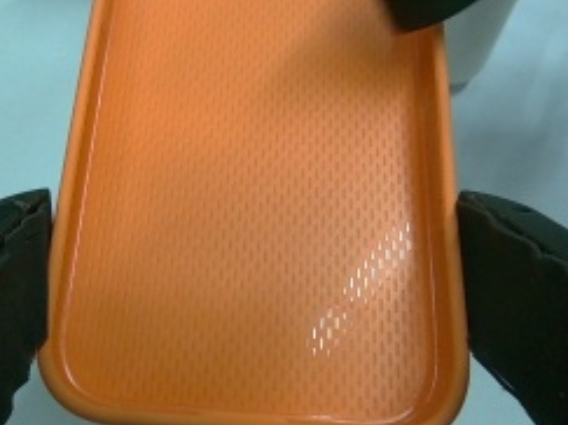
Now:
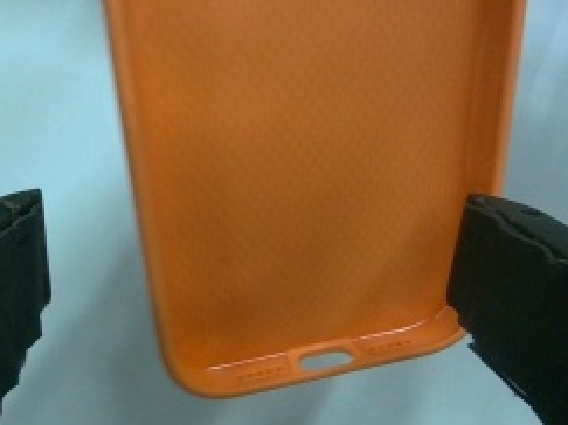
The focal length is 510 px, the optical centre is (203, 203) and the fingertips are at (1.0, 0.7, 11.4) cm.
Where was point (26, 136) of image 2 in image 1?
[40, 138]
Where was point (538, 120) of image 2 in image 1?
[532, 128]
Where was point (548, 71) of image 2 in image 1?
[541, 82]
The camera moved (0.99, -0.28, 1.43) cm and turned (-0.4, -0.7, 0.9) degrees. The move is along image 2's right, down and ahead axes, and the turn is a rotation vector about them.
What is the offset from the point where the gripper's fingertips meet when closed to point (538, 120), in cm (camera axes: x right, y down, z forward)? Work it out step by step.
Same point in image 1: (532, 128)
Lens distortion: small
Without the rotation = (532, 128) rotated by (0.4, 0.7, -0.9) degrees = (540, 118)
Disparity in x = 540 - 538 = 2 px, too small to triangulate
Depth by eye ≈ 24.6 cm
Right of the camera ≈ 16.4 cm
Down from the camera ≈ -4.1 cm
Offset = (right, down, depth) - fingertips = (16.4, -4.1, 24.6) - (1.0, 0.7, 11.4) = (15.4, -4.8, 13.2) cm
Between the fingers? no
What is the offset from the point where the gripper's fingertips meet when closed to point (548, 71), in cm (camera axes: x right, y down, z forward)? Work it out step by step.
Same point in image 1: (541, 82)
Lens distortion: small
Without the rotation = (541, 82) rotated by (0.4, 0.7, -0.9) degrees = (549, 72)
Disparity in x = 549 - 548 = 1 px, too small to triangulate
Depth by eye ≈ 26.4 cm
Right of the camera ≈ 18.1 cm
Down from the camera ≈ -7.0 cm
Offset = (right, down, depth) - fingertips = (18.1, -7.0, 26.4) - (1.0, 0.7, 11.4) = (17.1, -7.7, 15.0) cm
Between the fingers? no
